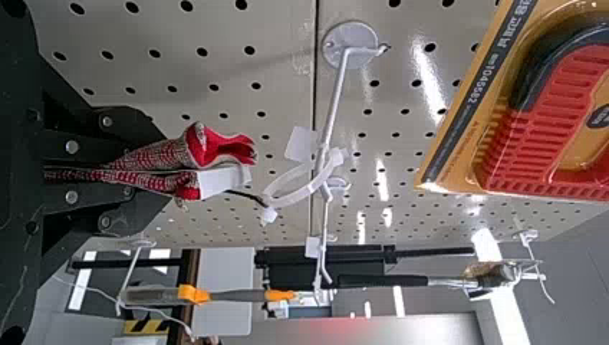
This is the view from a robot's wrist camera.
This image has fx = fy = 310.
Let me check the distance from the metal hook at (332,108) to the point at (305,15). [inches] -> Just about 2.2 in.
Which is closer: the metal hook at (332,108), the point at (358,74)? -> The metal hook at (332,108), it seems.
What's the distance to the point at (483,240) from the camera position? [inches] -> Maybe 20.5 in.
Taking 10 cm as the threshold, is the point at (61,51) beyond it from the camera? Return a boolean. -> true
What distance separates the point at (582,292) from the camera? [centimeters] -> About 111.3 cm from the camera.
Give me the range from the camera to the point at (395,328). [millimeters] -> 1758 mm, roughly.
